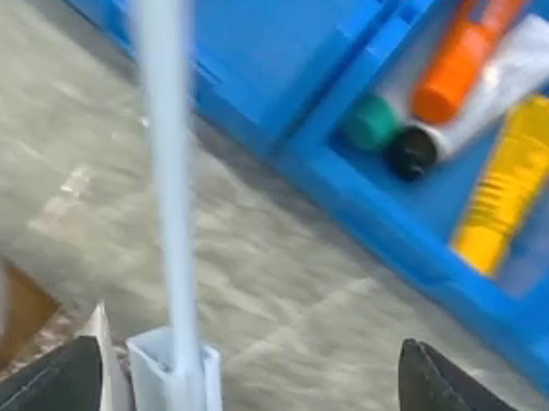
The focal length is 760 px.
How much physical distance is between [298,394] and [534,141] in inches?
8.49

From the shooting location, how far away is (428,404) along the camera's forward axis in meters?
0.118

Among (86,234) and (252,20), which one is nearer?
(86,234)

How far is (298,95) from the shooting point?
0.374 metres

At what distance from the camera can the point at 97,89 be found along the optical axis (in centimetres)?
43.2

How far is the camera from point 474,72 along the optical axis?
0.441 metres

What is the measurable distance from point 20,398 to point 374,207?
0.301 metres

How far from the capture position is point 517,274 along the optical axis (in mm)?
426

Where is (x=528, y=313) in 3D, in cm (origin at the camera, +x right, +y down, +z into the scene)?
(13.0, 5.6, 38.7)

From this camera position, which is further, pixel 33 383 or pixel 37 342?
pixel 37 342

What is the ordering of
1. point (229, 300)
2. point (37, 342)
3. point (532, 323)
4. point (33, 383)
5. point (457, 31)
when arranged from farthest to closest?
point (457, 31), point (229, 300), point (532, 323), point (37, 342), point (33, 383)

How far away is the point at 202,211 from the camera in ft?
1.405

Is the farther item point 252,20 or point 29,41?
point 252,20

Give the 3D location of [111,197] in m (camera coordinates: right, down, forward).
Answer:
(-0.089, -0.004, 0.417)

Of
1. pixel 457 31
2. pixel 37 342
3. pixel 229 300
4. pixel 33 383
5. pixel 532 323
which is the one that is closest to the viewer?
pixel 33 383

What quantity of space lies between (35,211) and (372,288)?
0.193 m

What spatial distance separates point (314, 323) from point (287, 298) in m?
0.021

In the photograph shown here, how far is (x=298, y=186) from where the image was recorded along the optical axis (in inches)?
16.64

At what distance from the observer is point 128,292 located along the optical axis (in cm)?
40.4

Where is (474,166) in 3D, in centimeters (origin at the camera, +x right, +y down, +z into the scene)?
(12.4, -2.3, 47.5)

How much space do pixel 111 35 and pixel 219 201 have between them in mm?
107

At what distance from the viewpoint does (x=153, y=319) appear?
0.403 metres
